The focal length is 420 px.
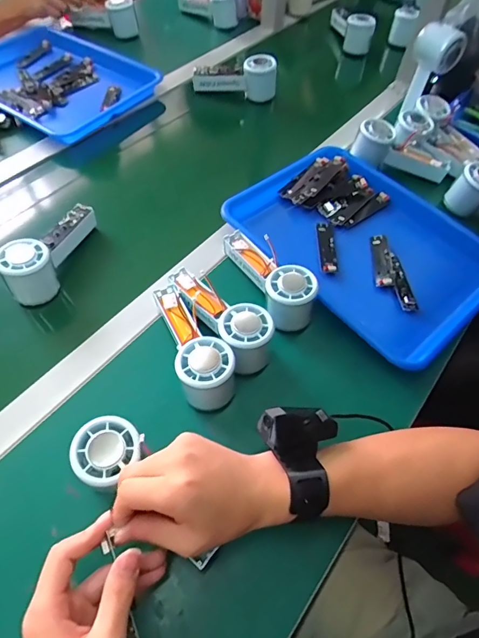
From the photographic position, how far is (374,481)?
0.353 m

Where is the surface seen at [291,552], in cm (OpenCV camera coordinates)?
(4.6, 20.8, 37.2)

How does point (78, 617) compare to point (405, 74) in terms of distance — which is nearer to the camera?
point (78, 617)

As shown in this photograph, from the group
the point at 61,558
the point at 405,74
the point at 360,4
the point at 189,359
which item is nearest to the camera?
the point at 61,558

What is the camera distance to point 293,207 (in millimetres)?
599

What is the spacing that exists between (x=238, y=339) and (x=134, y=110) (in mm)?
563

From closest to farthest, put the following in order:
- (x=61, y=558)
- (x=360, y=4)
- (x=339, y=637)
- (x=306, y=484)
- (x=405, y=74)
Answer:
(x=61, y=558), (x=306, y=484), (x=339, y=637), (x=405, y=74), (x=360, y=4)

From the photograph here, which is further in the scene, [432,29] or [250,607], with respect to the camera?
[432,29]

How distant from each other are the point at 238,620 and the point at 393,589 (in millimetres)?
206

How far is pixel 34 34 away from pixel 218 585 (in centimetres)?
104.5

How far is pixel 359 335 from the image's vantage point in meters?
0.470

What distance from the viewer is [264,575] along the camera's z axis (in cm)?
36.7

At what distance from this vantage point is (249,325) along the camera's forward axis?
0.430 meters

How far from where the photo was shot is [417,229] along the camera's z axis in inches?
24.03

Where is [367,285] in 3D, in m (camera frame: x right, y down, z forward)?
(0.165, -0.043, 0.537)

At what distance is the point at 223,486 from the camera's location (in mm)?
317

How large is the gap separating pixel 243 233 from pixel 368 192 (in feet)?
0.695

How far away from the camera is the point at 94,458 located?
0.348 metres

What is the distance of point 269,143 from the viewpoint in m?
1.125

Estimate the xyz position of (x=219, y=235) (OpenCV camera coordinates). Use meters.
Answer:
(-0.027, -0.113, 0.565)

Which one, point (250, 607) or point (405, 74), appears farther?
point (405, 74)

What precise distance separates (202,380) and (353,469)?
0.155m

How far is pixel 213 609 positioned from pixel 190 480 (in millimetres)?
137
